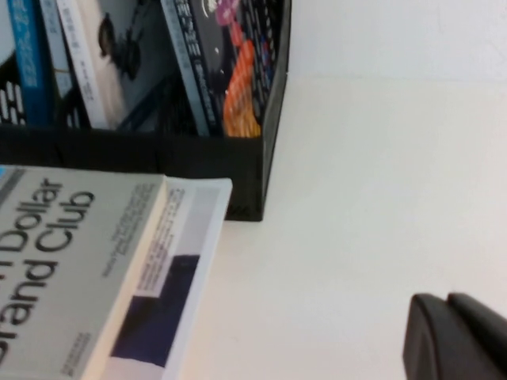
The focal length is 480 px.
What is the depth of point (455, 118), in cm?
53.1
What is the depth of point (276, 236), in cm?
40.6
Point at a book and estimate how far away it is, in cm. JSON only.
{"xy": [32, 55], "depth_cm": 38.7}
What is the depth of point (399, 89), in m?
0.576
